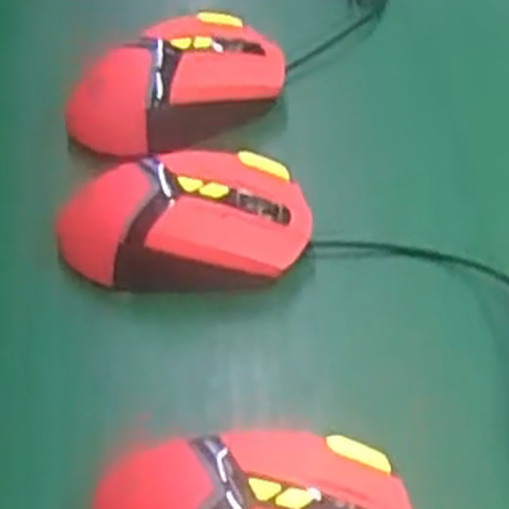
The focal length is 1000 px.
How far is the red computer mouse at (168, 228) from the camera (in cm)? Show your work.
Opposite edges: (55, 228), (311, 211)
Physical span ≈ 12.3 cm
Span in the image = sqrt((311 - 55)^2 + (228 - 211)^2) = 257 px
Depth = focal length * physical span / span in the image = 1000 * 12.3 / 257 = 47.9 cm
